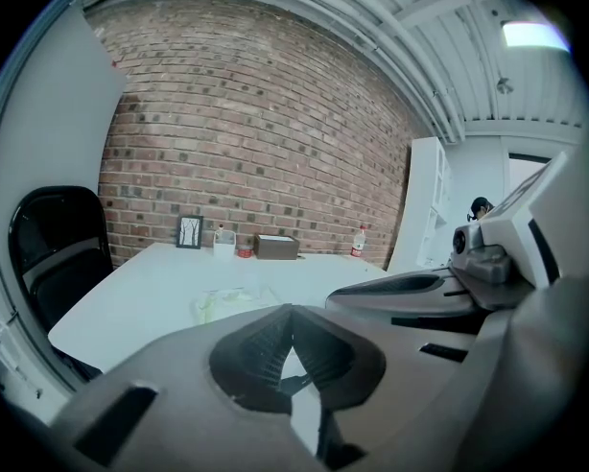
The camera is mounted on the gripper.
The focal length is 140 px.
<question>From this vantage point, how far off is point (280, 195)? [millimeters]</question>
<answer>719mm</answer>
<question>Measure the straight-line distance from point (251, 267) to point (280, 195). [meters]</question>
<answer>0.388m</answer>
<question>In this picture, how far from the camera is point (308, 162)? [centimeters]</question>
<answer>73.5cm</answer>
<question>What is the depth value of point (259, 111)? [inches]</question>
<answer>22.1in</answer>
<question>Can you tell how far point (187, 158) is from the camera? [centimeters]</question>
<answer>49.5cm</answer>
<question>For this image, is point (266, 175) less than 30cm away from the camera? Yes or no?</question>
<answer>no</answer>
